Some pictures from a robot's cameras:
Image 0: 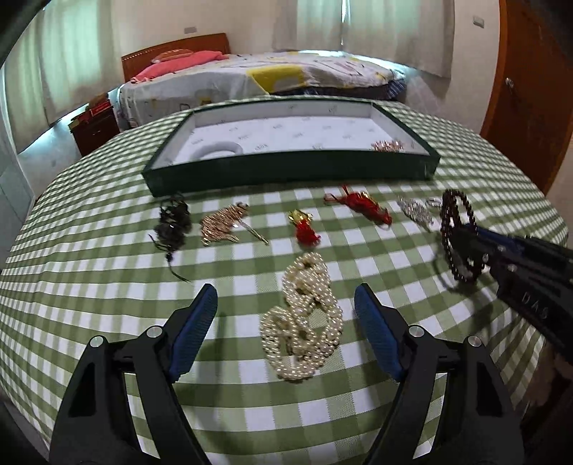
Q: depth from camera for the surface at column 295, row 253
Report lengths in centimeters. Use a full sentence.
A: Relative to the camera, the surface at column 295, row 253 sits at a depth of 15.9 cm.
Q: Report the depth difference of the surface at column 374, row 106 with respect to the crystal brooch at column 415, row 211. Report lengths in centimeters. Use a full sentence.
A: The camera's distance to the surface at column 374, row 106 is greater than its distance to the crystal brooch at column 415, row 211 by 14.8 cm.
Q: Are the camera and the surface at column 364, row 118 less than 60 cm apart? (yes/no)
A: Yes.
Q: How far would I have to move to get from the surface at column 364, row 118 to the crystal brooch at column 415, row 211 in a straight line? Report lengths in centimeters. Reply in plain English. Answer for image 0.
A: Straight-line distance, the surface at column 364, row 118 to the crystal brooch at column 415, row 211: 25.7 cm.
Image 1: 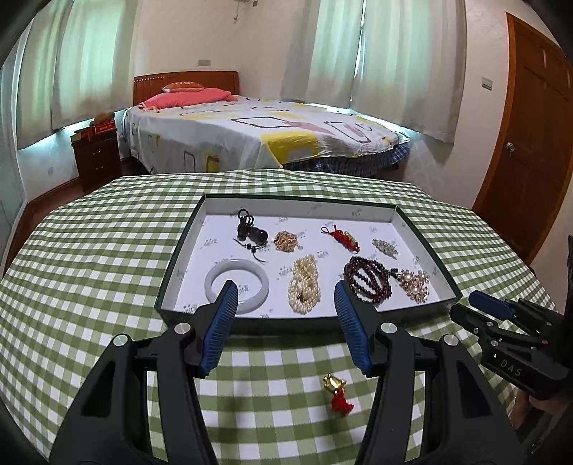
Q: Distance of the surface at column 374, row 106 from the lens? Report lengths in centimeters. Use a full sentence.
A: The depth of the surface at column 374, row 106 is 146.2 cm.
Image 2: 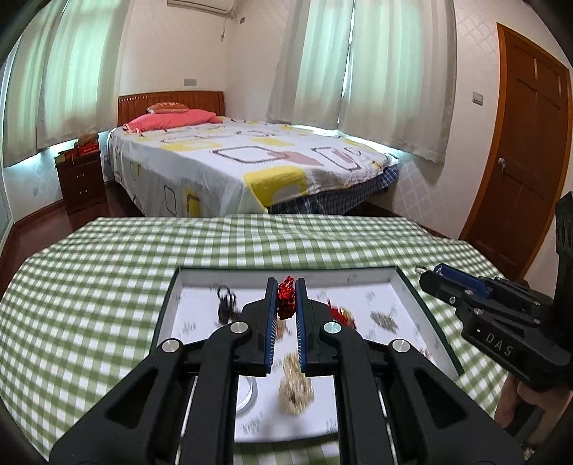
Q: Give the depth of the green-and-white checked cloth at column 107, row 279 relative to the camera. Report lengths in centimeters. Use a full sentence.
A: Looking through the camera, the green-and-white checked cloth at column 107, row 279 is about 25.8 cm away.
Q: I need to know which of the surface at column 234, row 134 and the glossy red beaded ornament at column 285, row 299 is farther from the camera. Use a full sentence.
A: Of the surface at column 234, row 134 and the glossy red beaded ornament at column 285, row 299, the more remote from the camera is the surface at column 234, row 134.
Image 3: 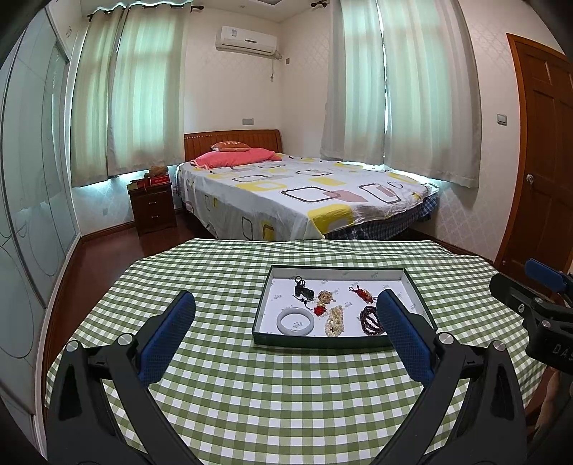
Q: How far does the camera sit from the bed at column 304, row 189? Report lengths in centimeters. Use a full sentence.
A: The bed at column 304, row 189 appears at a camera distance of 106.4 cm.
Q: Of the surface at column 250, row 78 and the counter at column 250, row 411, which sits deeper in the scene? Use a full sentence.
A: Looking at the surface at column 250, row 78 and the counter at column 250, row 411, the one further back is the surface at column 250, row 78.
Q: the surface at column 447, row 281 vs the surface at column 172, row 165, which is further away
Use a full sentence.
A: Depth comparison of the surface at column 447, row 281 and the surface at column 172, row 165: the farther is the surface at column 172, row 165.
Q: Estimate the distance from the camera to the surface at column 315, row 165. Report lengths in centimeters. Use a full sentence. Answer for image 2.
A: Looking through the camera, the surface at column 315, row 165 is about 73.1 cm away.
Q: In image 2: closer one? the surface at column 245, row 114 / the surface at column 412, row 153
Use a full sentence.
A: Between the surface at column 245, row 114 and the surface at column 412, row 153, the one that comes first in depth is the surface at column 412, row 153.
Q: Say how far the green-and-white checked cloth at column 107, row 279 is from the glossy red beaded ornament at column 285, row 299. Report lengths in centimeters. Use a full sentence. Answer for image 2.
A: As the crow flies, the green-and-white checked cloth at column 107, row 279 to the glossy red beaded ornament at column 285, row 299 is 31.9 cm.
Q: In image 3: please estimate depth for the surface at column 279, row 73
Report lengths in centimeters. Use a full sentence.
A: The surface at column 279, row 73 sits 263.1 cm from the camera.
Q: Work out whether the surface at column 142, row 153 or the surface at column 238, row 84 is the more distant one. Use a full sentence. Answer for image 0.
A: Of the surface at column 142, row 153 and the surface at column 238, row 84, the more remote from the camera is the surface at column 238, row 84.
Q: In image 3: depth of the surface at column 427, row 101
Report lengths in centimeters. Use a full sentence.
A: Along the camera's viewing axis, the surface at column 427, row 101 is 129.0 cm out.
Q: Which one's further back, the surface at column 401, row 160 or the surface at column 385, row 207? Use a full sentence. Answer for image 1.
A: When the surface at column 401, row 160 and the surface at column 385, row 207 are compared by camera distance, the farther is the surface at column 401, row 160.
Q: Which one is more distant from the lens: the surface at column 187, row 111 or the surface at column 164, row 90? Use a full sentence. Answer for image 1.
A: Of the surface at column 187, row 111 and the surface at column 164, row 90, the more distant from the viewpoint is the surface at column 164, row 90.
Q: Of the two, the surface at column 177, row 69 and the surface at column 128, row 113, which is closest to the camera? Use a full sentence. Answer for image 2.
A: Between the surface at column 177, row 69 and the surface at column 128, row 113, the one closer to the camera is the surface at column 128, row 113.
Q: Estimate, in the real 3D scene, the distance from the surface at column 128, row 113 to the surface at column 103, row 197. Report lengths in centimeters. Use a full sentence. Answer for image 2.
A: The distance of the surface at column 128, row 113 from the surface at column 103, row 197 is about 88.4 cm.
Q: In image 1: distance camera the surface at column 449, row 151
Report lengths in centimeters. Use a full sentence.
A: In camera coordinates, the surface at column 449, row 151 has a depth of 126.8 cm.
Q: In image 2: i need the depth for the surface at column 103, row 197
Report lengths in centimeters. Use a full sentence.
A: Relative to the camera, the surface at column 103, row 197 sits at a depth of 145.9 cm.
